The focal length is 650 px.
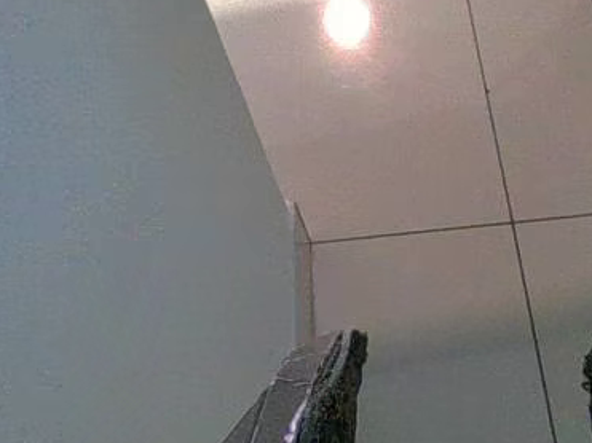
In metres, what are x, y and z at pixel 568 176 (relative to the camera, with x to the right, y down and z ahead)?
(0.380, -0.064, 0.872)

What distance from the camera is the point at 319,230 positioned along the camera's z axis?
2.952 feet

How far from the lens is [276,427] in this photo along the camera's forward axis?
0.08m

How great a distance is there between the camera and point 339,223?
35.58 inches

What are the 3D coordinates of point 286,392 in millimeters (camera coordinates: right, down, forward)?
(-1, 23, 89)

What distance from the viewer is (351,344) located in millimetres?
106

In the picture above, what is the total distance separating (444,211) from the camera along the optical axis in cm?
88.1

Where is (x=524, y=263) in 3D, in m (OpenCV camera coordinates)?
(0.300, 0.055, 0.827)

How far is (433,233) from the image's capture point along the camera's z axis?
86.9cm

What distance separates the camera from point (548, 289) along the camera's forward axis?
806 mm

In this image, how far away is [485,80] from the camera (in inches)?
39.59

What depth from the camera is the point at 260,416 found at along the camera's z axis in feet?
0.28
